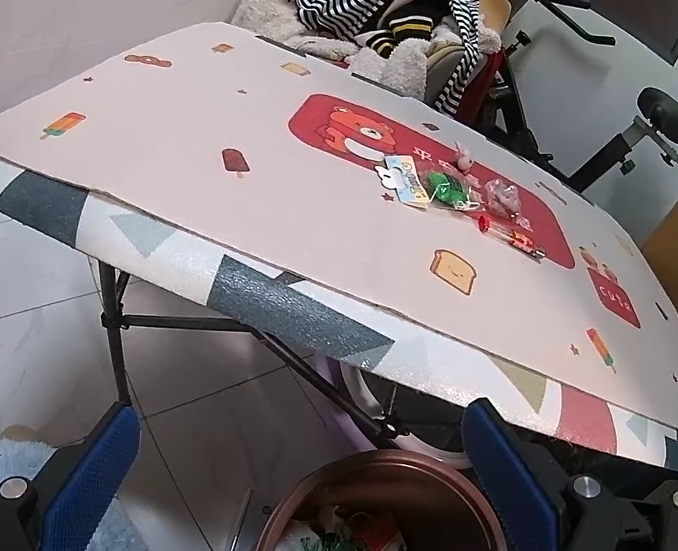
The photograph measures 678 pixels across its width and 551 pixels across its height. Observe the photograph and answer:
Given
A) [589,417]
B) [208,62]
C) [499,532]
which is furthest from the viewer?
[208,62]

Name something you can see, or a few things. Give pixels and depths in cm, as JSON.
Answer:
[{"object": "table", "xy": [234, 193], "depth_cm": 29.0}, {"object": "tabletop", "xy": [182, 167], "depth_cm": 29.0}, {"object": "brown bin", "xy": [432, 472], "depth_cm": 37.0}]

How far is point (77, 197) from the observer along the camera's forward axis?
23.4 centimetres

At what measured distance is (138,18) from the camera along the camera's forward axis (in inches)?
32.33

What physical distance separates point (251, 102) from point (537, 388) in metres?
0.39

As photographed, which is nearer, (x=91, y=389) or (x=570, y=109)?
(x=91, y=389)

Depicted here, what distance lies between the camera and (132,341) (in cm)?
68.8

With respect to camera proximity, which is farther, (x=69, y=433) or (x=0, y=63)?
(x=0, y=63)

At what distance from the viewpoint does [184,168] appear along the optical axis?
0.29 meters

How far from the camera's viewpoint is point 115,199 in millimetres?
243

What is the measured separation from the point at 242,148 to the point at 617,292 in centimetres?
49.2

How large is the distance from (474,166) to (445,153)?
4.9 centimetres

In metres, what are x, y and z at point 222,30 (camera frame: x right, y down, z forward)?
(-0.188, -0.422, 0.579)

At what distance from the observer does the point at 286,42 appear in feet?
2.82

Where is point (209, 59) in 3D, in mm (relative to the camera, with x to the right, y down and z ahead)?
(-167, -292, 467)

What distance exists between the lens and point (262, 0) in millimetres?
855

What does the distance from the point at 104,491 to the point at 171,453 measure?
601 millimetres

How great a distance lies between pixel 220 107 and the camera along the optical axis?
0.38m
